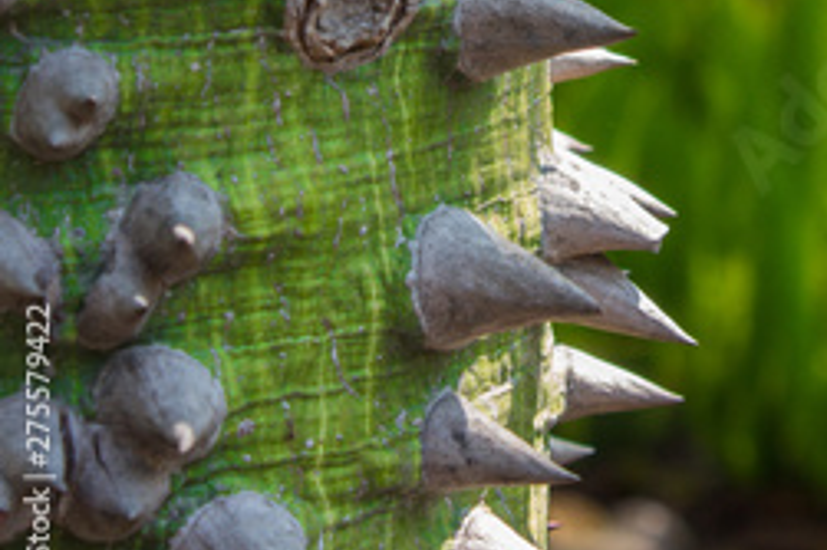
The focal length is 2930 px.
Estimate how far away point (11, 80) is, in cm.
41.0
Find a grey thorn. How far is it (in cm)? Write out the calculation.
Location: (482, 284)
Endpoints: (413, 265), (594, 314)
Size in pixels = √((594 - 413)² + (314 - 265)²) = 188 px
Real size ≈ 2.8 cm
Distance = focal length · real size / size in pixels = 2930 · 2.8 / 188 = 43.6 cm
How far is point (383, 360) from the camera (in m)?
0.435
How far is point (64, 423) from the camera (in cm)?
41.0
